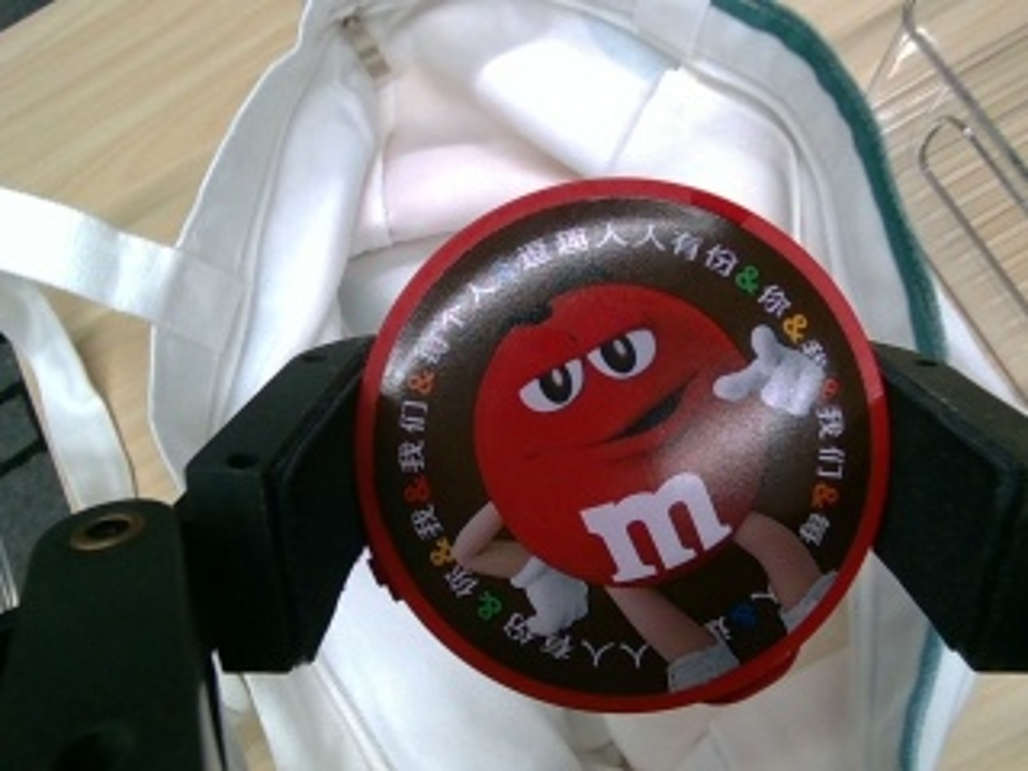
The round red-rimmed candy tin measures 57 mm across.
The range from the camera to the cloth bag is 287 mm.
